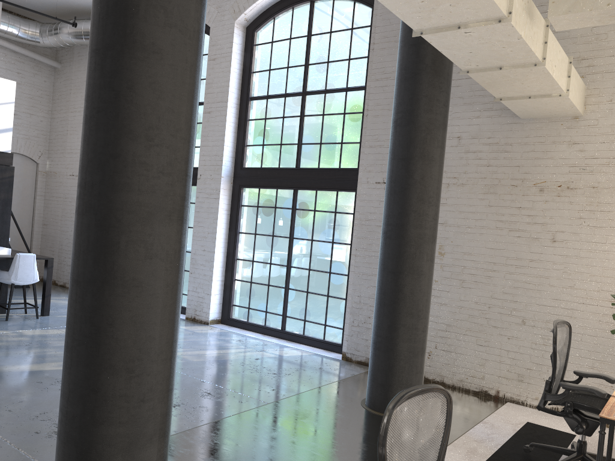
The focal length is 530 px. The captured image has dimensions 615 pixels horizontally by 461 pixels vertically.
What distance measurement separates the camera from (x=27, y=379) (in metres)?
5.00

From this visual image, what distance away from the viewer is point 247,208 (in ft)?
27.5

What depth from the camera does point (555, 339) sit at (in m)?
3.88

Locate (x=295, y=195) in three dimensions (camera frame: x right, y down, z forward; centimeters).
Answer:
(-17, -63, 779)

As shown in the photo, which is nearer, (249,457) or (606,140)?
(249,457)

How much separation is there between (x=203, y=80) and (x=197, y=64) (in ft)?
22.6

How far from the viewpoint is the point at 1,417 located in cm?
406

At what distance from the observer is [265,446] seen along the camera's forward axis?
3955 millimetres

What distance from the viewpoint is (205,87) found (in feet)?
28.2

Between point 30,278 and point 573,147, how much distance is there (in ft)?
23.2

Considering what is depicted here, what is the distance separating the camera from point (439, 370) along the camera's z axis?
608 cm

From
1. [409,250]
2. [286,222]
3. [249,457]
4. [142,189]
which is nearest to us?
[142,189]

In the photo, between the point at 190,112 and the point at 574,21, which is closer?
the point at 190,112

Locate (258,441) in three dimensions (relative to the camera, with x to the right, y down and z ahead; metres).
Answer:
(-0.37, 1.54, 4.04)

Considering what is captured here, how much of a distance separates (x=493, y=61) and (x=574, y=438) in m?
3.32

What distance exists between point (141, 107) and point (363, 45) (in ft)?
18.0

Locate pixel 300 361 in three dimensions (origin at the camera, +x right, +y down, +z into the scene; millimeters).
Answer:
(-86, 1516, 6597)

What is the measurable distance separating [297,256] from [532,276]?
3334 mm

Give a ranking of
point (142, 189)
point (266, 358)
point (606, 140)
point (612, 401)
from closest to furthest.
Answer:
point (142, 189) → point (612, 401) → point (606, 140) → point (266, 358)

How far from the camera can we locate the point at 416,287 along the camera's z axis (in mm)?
4867

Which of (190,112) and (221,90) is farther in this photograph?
(221,90)

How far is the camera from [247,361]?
20.8 feet

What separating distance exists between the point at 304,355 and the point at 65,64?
833 centimetres
